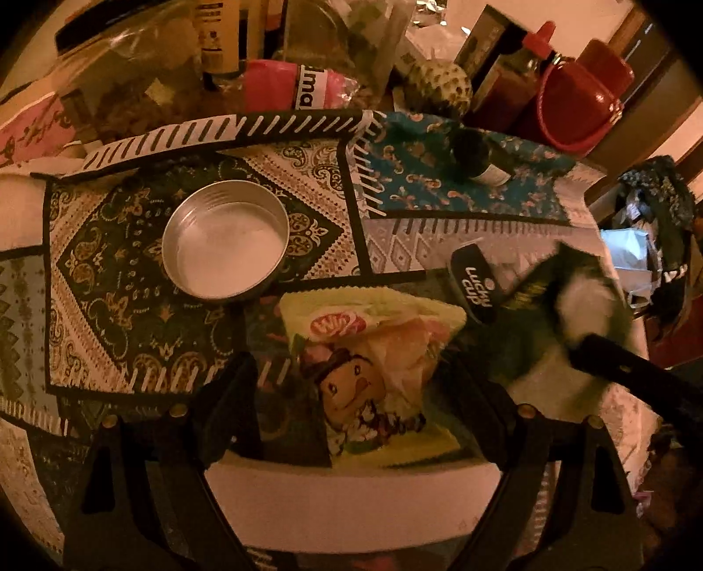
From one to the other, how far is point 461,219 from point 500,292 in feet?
0.209

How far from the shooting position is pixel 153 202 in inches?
5.66

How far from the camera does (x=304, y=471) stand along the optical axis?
0.109 m

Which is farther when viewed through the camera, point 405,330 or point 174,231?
point 174,231

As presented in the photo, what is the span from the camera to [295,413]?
123 millimetres

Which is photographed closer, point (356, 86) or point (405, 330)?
point (405, 330)

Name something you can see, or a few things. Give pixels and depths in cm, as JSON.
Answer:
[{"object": "yellow wrapper", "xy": [374, 352], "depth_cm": 10.1}, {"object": "tin", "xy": [225, 240], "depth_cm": 13.8}]

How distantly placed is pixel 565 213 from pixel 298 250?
0.301 m

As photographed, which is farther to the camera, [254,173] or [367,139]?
[367,139]

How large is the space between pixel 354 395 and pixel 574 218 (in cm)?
32.5

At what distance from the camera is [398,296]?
10.7cm

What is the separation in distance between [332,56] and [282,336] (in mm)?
262

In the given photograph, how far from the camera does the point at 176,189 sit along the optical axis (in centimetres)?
15.0

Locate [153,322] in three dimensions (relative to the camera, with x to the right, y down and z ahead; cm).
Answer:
(-11.2, 2.2, 12.1)

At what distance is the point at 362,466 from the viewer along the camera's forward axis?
0.115 m

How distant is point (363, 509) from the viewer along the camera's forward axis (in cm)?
10.5

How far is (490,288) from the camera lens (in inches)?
6.38

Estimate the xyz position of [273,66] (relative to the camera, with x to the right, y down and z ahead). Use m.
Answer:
(-0.048, -0.134, 0.122)
